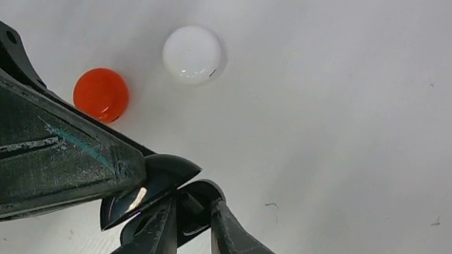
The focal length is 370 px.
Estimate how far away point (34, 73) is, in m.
0.190
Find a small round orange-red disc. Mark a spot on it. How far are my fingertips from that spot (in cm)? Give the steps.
Where the fingertips would meet: pixel (194, 208), depth ≈ 14.9 cm
Small round orange-red disc: pixel (100, 90), depth ≈ 31.8 cm
Ahead = object depth - fingertip depth = 31.8 - 14.9 = 16.9 cm
Right of the fingertips ≈ -8.2 cm
Down from the fingertips ≈ -8.1 cm
Distance = sqrt(ahead^2 + right^2 + down^2) = sqrt(16.9^2 + (-8.2)^2 + (-8.1)^2) = 20.5 cm
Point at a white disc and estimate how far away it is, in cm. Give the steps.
Position in the image: (191, 50)
Edges: (163, 55), (222, 55)
Size in the image = 222 - 163 = 59 px
Physical size ≈ 4.9 cm
Distance from the camera = focal length * physical size / size in the image = 370 * 4.9 / 59 = 30.7 cm
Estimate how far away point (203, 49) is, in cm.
30.4
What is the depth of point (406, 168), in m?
0.287
